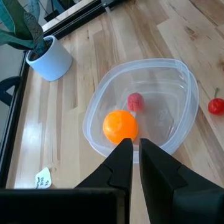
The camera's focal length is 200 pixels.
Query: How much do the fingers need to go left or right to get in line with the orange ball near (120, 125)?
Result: 0.011 meters left to line up with the orange ball near (120, 125).
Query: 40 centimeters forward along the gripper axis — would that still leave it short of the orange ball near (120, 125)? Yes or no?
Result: No.
